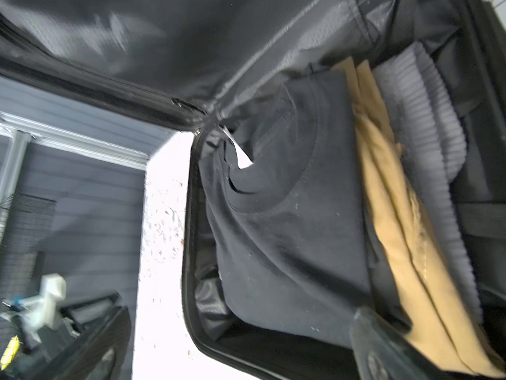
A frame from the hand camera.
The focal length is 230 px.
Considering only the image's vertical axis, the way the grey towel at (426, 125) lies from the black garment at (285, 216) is up.
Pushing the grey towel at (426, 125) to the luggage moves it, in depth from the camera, farther
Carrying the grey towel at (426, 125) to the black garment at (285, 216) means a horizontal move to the left in the frame.
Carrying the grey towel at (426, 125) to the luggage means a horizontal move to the left in the frame.
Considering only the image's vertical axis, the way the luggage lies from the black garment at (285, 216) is up.
